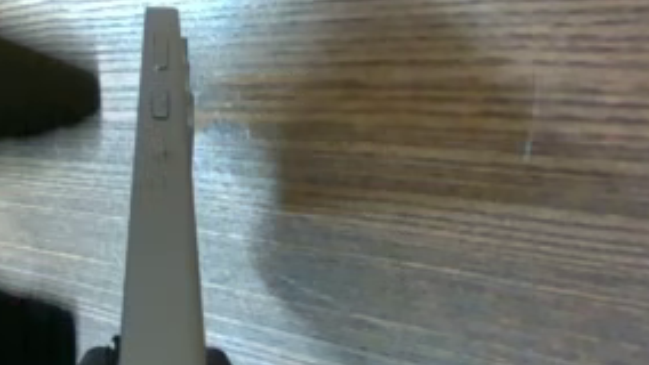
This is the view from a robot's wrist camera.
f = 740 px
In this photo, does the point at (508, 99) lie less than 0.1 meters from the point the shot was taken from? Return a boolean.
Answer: false
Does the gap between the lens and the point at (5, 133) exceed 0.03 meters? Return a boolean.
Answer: true
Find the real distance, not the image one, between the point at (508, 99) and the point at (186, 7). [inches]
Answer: 3.6 inches
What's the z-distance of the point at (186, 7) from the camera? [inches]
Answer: 8.1 inches
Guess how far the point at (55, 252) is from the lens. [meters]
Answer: 0.237 meters
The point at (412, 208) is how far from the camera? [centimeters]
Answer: 18.1 centimeters
